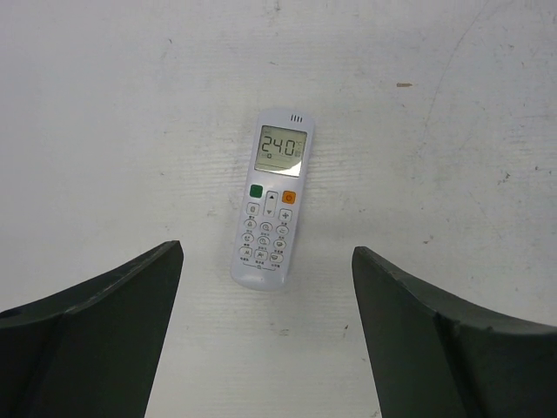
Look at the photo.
The white remote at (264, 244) appears at a camera distance of 27.0 centimetres.
